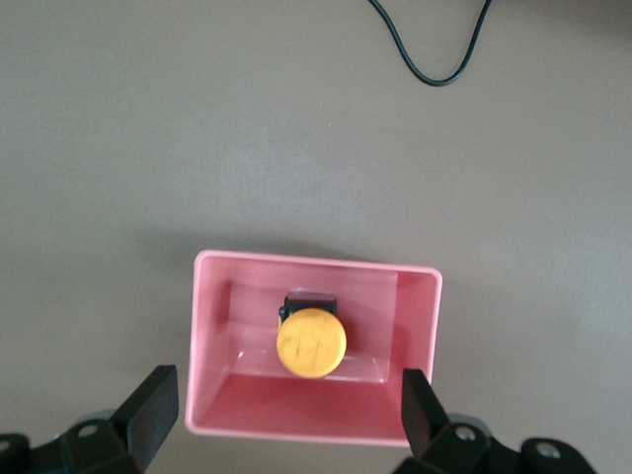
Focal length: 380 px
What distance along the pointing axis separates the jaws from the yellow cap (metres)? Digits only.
0.048
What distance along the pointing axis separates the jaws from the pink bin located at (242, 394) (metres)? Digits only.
0.096
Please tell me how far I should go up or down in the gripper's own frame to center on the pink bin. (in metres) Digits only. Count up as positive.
-0.061
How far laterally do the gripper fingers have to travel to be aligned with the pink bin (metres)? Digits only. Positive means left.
0.041
